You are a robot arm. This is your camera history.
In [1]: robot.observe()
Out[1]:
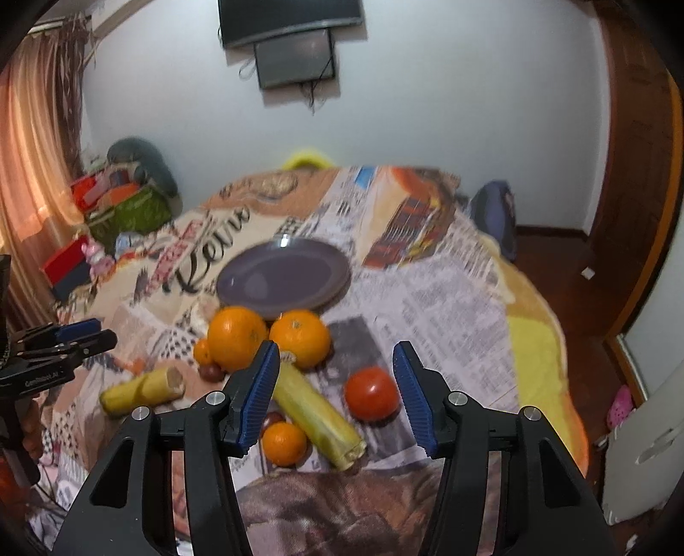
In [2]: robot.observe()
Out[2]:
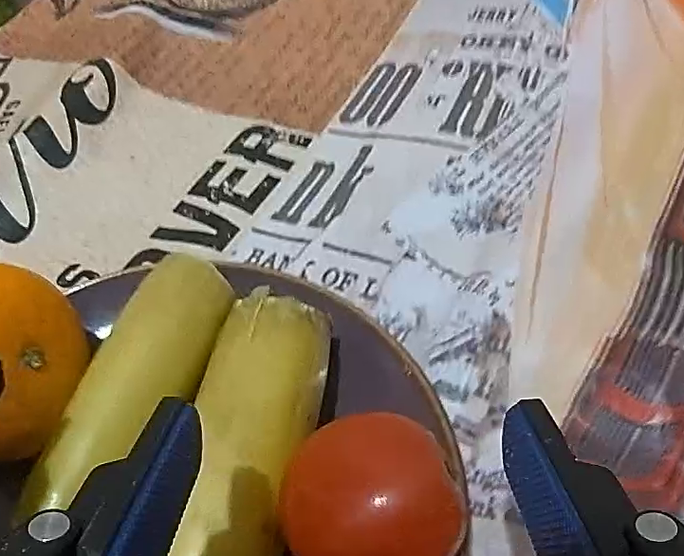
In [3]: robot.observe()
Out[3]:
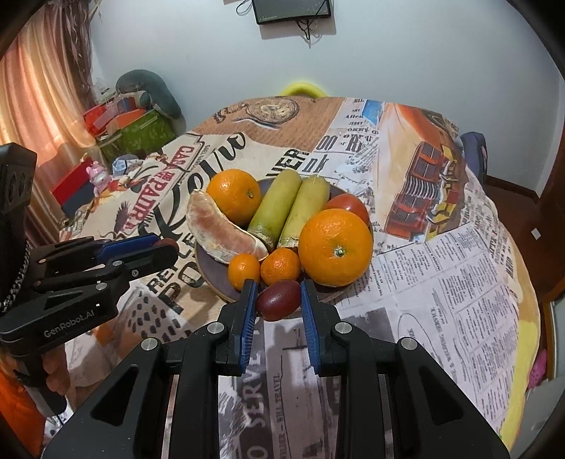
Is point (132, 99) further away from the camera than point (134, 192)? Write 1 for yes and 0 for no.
1
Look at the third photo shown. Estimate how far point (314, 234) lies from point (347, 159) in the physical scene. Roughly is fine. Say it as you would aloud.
Two hundred twenty-seven millimetres
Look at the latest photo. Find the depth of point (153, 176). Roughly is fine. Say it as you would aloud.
Three hundred fifty-nine millimetres
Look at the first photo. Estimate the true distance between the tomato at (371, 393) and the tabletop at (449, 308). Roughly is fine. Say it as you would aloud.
One hundred sixty-four millimetres
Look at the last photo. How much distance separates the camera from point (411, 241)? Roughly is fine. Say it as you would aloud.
Two hundred ten millimetres
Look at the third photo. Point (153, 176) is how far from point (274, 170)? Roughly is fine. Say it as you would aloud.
Two hundred thirty-one millimetres
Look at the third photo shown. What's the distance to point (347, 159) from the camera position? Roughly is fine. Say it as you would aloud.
Three hundred thirty-three millimetres
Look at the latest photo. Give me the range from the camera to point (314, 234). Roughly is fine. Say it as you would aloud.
One hundred sixty-six millimetres
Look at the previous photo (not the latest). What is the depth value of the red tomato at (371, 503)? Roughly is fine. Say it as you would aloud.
One hundred twenty-nine millimetres
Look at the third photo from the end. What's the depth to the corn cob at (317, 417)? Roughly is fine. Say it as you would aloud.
One hundred eighty-five millimetres
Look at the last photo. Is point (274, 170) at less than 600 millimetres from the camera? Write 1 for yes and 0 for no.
1
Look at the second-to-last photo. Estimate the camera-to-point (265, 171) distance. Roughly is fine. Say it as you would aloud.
Two hundred eighty-two millimetres
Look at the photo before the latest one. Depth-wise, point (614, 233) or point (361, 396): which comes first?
Point (361, 396)
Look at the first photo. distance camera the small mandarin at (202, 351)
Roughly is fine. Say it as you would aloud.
Two hundred fifty-five millimetres
